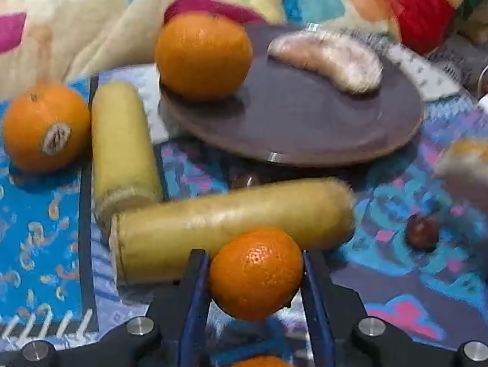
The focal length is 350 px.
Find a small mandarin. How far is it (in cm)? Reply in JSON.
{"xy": [257, 272], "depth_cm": 10.5}
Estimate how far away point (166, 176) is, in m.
0.20
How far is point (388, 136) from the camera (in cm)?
22.1
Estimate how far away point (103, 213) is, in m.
0.16
